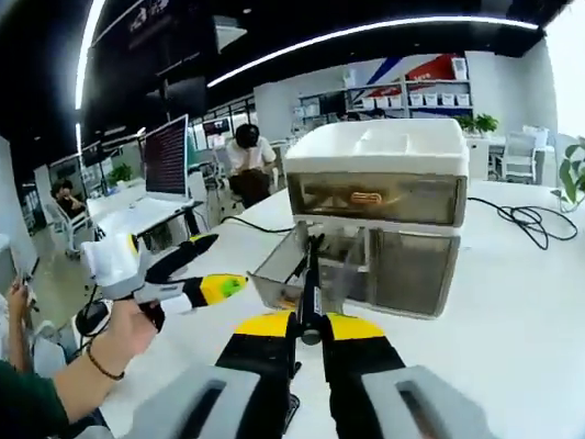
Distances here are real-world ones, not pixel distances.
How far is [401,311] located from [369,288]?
61 mm

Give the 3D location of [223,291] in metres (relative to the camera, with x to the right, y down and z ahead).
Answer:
(-0.073, 0.075, 0.227)

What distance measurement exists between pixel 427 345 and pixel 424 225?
0.536 ft

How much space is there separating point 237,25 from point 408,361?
3675mm

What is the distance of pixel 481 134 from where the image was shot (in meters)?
2.134

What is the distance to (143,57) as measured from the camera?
0.462 metres

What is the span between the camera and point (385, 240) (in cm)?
26.1

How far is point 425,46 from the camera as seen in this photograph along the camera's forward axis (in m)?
3.229

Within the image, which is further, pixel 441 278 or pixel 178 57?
pixel 178 57

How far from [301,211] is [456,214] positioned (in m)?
0.200

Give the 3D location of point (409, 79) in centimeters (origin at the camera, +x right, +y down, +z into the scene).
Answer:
(246.3, -298.1, 380.4)

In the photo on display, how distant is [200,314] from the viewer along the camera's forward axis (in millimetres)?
368

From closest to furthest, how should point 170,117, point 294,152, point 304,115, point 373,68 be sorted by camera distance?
point 294,152 < point 170,117 < point 373,68 < point 304,115

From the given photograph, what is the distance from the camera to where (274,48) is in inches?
134.29

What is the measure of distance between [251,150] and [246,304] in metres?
2.004

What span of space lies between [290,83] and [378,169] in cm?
603.9

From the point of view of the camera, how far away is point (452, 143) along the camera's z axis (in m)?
0.202

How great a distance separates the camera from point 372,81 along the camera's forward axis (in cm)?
431.8

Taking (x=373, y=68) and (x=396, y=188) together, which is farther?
(x=373, y=68)

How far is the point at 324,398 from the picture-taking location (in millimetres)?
204

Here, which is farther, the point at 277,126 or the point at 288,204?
the point at 277,126

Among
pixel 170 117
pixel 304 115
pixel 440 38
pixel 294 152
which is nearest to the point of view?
pixel 294 152

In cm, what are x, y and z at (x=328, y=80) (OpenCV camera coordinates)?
(83.8, -335.2, 482.9)
